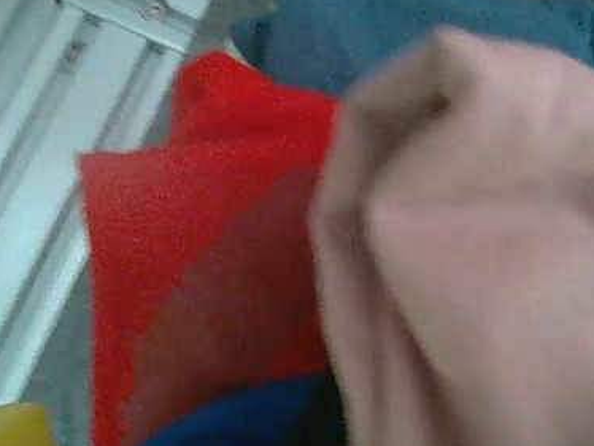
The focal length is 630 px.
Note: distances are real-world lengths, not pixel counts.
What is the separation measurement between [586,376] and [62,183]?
231 mm

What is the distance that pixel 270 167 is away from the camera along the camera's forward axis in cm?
17.2

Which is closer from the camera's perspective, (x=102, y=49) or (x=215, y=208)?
(x=215, y=208)

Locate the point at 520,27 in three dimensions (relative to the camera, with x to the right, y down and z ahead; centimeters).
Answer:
(7.9, -6.9, 21.1)

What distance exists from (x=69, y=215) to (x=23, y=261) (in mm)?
25

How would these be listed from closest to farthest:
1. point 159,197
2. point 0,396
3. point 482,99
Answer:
point 482,99 < point 159,197 < point 0,396

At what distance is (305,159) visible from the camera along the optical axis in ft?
0.569

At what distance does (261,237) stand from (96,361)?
2.45 inches

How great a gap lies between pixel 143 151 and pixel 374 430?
10.6cm

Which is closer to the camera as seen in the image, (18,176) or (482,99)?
(482,99)

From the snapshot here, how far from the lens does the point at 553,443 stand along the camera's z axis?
88 millimetres

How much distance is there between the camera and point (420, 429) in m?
0.095

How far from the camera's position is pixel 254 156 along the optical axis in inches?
6.79

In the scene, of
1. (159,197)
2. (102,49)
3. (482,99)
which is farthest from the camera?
(102,49)

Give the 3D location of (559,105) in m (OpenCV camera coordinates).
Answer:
(0.040, -0.018, 0.091)

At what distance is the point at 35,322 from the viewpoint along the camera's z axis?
261 mm

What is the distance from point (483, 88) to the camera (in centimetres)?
8.7

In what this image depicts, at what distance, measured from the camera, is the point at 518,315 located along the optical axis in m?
0.090

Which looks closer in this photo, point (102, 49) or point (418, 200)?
point (418, 200)

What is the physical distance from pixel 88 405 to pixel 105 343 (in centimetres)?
7.6

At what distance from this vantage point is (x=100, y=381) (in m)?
0.190

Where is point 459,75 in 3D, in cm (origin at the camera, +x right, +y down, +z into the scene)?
(2.3, -2.1, 8.7)

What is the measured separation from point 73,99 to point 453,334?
232 millimetres
